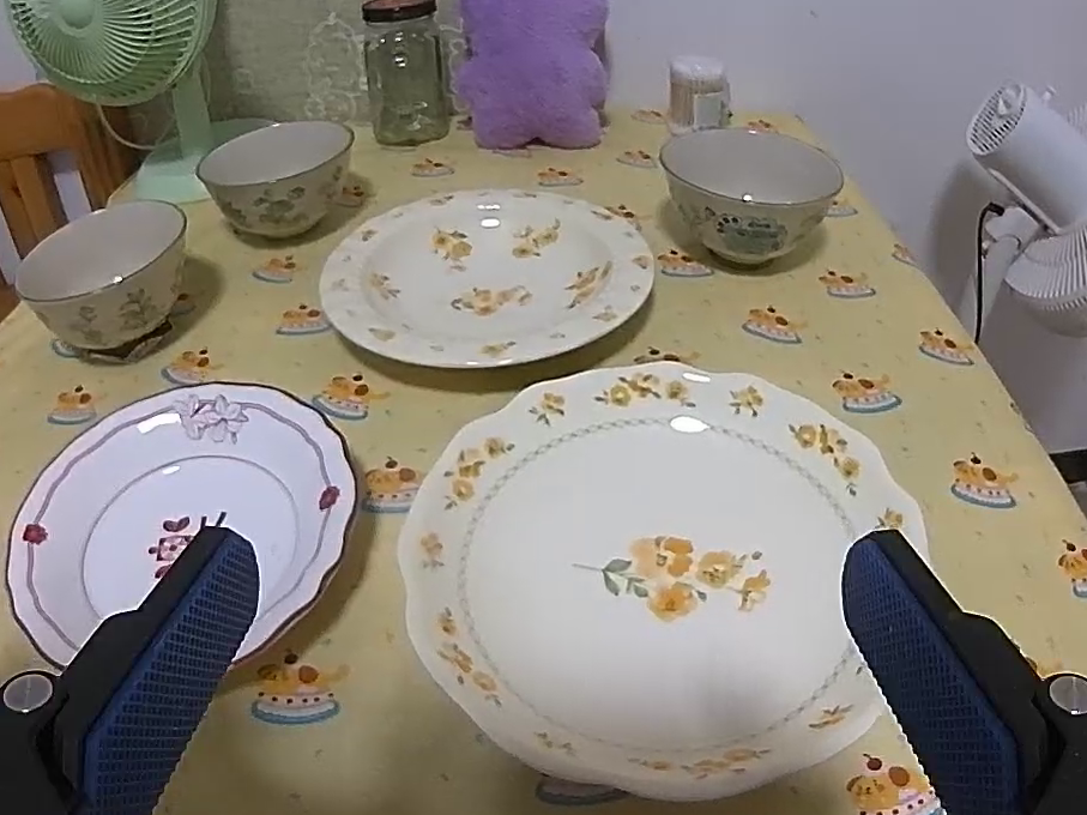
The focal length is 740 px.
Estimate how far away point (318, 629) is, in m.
0.282
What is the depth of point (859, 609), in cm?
10.3
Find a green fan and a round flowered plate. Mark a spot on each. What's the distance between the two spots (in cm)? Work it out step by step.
Green fan: at (112, 12), depth: about 47.6 cm
Round flowered plate: at (489, 276), depth: about 49.1 cm
Difference in the image plane: about 37.7 cm
Depth difference = 49.1 - 47.6 = 1.5 cm
Straight-line distance = sqrt(difference in the image plane^2 + depth difference^2) = sqrt(37.7^2 + 1.5^2) = 37.7 cm
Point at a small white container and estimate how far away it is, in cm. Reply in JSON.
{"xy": [699, 90], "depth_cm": 66.4}
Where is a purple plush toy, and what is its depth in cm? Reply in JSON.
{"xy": [537, 54], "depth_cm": 63.2}
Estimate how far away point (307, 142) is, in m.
0.574
